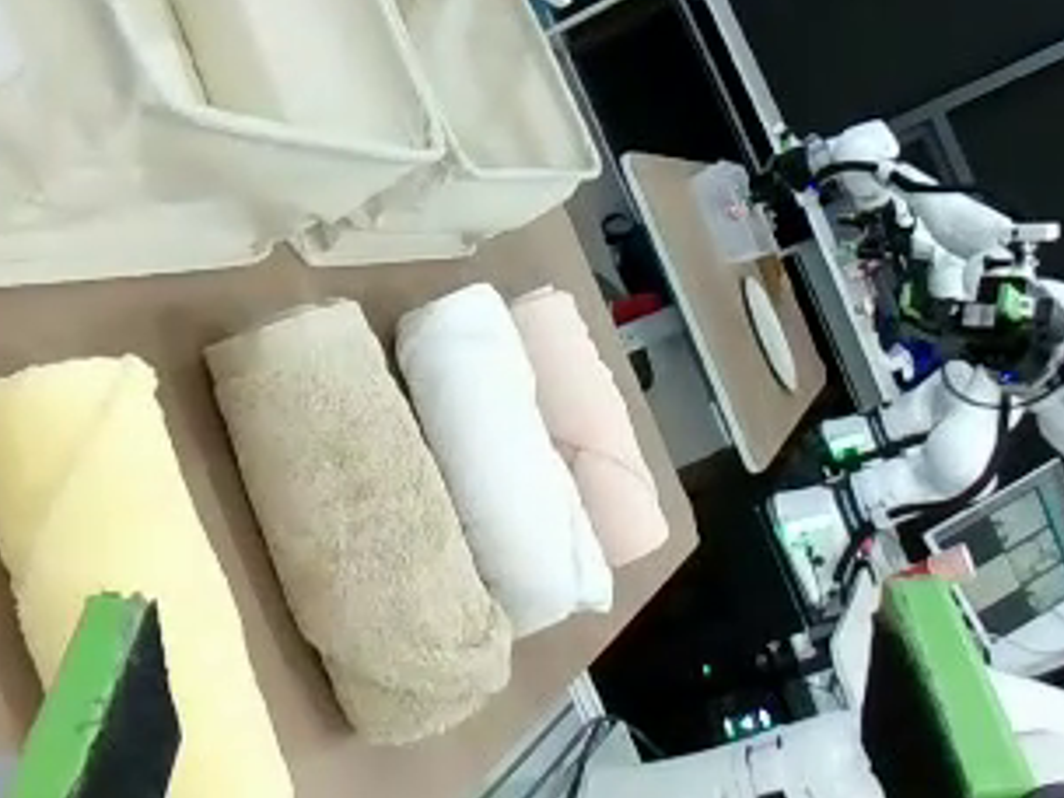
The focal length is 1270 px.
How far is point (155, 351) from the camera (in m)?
0.585
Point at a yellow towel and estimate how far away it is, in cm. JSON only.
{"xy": [68, 446], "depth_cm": 42.0}
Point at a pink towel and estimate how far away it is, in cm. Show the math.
Location: (582, 404)
Edge pixels: (532, 296), (646, 552)
Span in pixels = √((646 - 532)² + (552 - 296)²) = 280 px
Actual span ≈ 20.7 cm
Distance = focal length × actual span / span in pixels = 1270 × 20.7 / 280 = 93.9 cm
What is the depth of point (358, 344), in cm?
59.9
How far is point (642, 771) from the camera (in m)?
1.079
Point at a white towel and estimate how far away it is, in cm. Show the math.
Location: (463, 365)
Edge pixels: (439, 301), (561, 618)
Span in pixels = √((561 - 439)² + (618 - 301)²) = 340 px
Actual span ≈ 20.8 cm
Distance = focal length × actual span / span in pixels = 1270 × 20.8 / 340 = 77.7 cm
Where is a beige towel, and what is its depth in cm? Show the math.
Location: (393, 610)
Edge pixels: (266, 322), (447, 724)
Span in pixels = √((447 - 266)² + (724 - 322)²) = 441 px
Actual span ≈ 20.3 cm
Distance = focal length × actual span / span in pixels = 1270 × 20.3 / 441 = 58.5 cm
